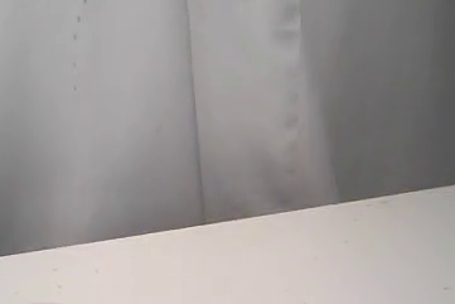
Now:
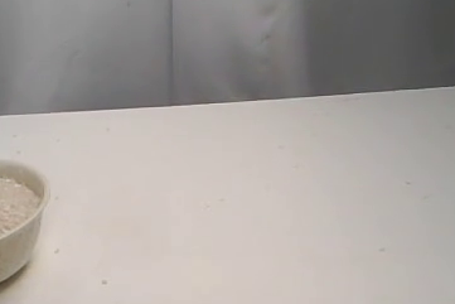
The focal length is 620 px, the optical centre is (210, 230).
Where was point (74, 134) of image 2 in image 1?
[112, 263]
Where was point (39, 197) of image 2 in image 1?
out of view
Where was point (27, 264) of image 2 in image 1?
out of view
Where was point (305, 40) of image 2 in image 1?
[328, 147]
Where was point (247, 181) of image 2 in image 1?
[284, 298]
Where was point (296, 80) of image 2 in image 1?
[324, 184]
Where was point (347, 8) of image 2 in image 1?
[365, 113]
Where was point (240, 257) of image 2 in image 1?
out of view
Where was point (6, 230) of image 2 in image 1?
out of view
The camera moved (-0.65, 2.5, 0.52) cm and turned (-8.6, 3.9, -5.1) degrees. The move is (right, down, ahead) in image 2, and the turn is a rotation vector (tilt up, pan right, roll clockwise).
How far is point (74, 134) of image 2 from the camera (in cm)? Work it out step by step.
Same point in image 1: (112, 263)
Lens distortion: small
Corrected for the turn = (112, 263) rotated by (8.6, -3.9, 5.1) degrees = (69, 159)
Disparity in y = 159 - 134 = 25 px
Pixels from centre = 159 - 230 = -71 px
Depth = (focal length * move down - pixels from centre * move ahead) / disparity = (620 * 2.5 - (-71) * 0.52) / 25 = (1550 - (-36.92)) / 25 = 1586.92 / 25 = 63.5 cm
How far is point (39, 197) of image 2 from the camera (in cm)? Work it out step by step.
Same point in image 1: out of view, so can't triangulate
Depth ≈ 42.7 cm
